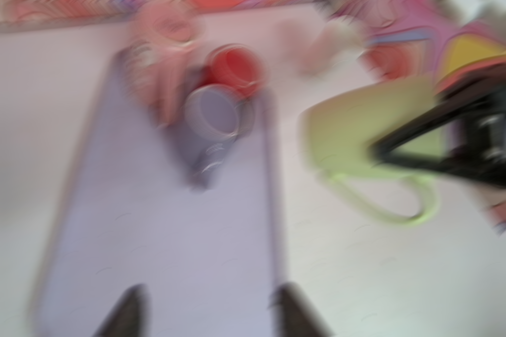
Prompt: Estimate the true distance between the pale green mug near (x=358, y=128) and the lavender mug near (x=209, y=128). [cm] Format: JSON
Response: {"value_cm": 16.1}

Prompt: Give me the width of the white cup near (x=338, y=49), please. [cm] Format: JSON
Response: {"value_cm": 7.1}

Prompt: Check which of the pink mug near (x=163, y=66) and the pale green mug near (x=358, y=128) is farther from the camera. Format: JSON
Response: {"value": "pink mug"}

